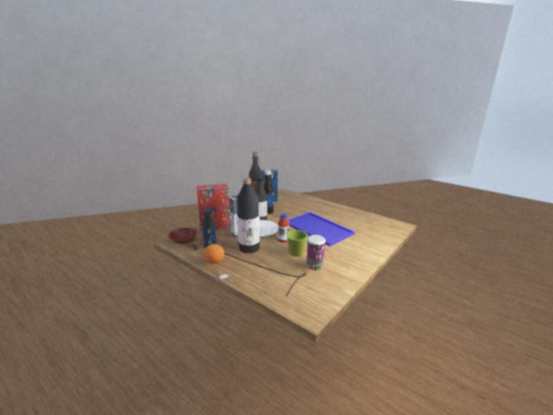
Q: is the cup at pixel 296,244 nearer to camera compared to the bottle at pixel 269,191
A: Yes
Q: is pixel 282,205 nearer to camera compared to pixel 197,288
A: Yes
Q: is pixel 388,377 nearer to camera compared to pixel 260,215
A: No
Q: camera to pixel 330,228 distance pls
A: 1.53 m
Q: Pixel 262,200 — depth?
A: 1.53 m
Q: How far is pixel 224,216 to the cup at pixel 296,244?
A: 0.42 m
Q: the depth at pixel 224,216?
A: 1.51 m
